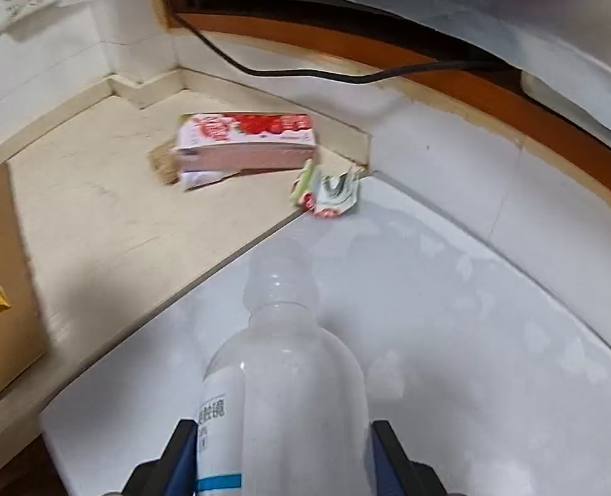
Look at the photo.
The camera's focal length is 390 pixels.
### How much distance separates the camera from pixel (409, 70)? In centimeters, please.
27.3

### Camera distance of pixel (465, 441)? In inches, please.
8.5

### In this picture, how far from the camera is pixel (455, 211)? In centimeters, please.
34.1

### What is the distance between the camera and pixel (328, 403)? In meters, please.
0.101

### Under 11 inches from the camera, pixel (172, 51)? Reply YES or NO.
NO

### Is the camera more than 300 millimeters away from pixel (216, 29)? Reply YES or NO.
YES

